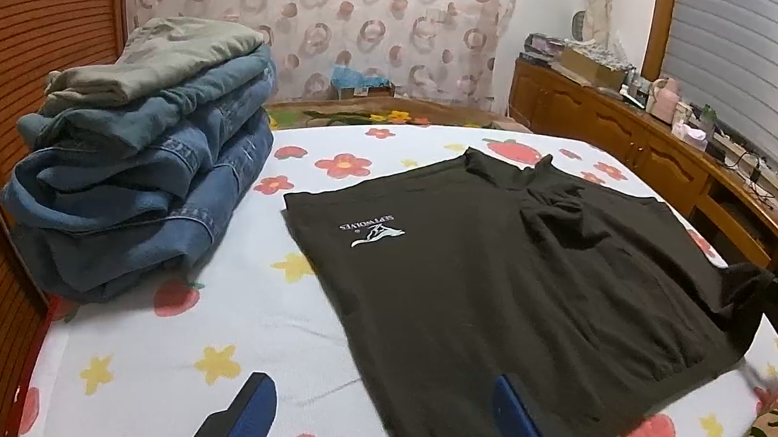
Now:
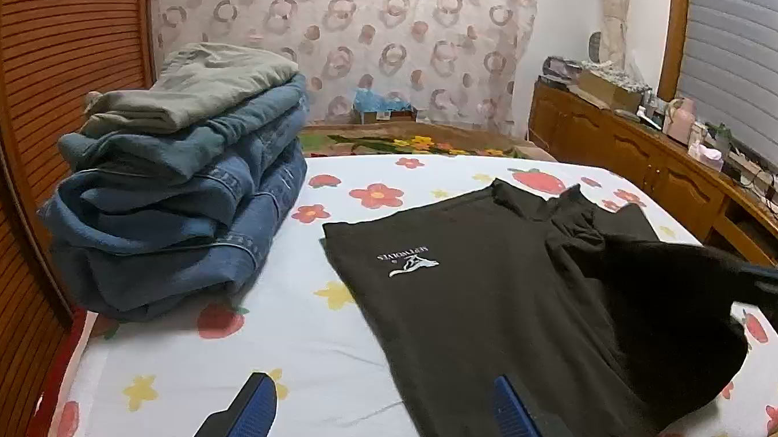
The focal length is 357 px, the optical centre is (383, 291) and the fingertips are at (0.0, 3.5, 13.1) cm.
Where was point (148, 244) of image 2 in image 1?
[103, 221]
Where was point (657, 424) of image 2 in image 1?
[639, 404]
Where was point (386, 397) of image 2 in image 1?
[343, 374]
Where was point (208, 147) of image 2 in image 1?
[160, 117]
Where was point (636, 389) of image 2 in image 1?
[618, 367]
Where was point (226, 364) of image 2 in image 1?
[181, 341]
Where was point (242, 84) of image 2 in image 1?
[201, 54]
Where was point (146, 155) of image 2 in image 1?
[98, 129]
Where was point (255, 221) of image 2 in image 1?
[213, 193]
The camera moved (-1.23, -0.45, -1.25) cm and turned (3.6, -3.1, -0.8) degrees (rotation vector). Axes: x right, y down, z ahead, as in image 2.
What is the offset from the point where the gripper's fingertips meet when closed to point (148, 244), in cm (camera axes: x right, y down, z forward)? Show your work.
Match in image 1: (103, 221)
Lens distortion: too large to triangulate
Estimated depth ≈ 17.8 cm
Right of the camera ≈ -14.0 cm
Down from the camera ≈ -2.8 cm
From the fingertips = (right, down, depth) − fingertips = (-14.0, -2.8, 17.8) − (0.0, 3.5, 13.1) = (-14.0, -6.3, 4.7) cm
If I closed now, would that point be between the fingertips? no
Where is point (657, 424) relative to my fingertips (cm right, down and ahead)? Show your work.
Match in image 1: (639, 404)
Lens distortion: too large to triangulate
Estimated depth ≈ 15.6 cm
Right of the camera ≈ 16.5 cm
Down from the camera ≈ 8.0 cm
From the fingertips = (right, down, depth) − fingertips = (16.5, 8.0, 15.6) − (0.0, 3.5, 13.1) = (16.5, 4.5, 2.5) cm
If I closed now, would that point be between the fingertips? no
